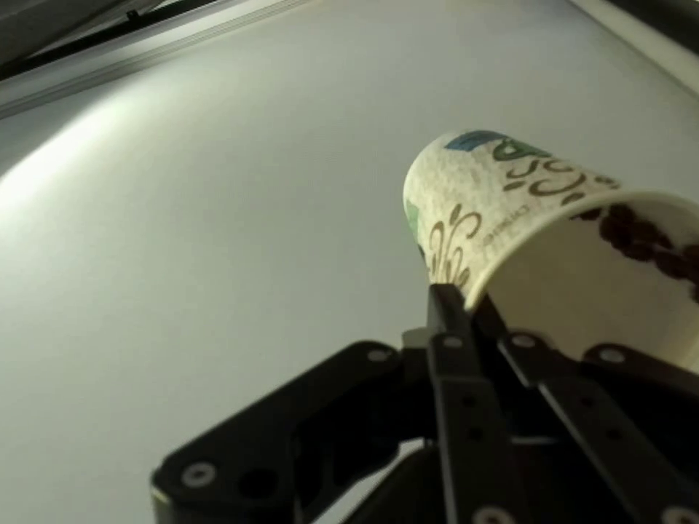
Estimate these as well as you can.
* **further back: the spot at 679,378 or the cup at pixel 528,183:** cup at pixel 528,183
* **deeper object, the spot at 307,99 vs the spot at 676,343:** spot at 307,99
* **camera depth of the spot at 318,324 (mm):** 445
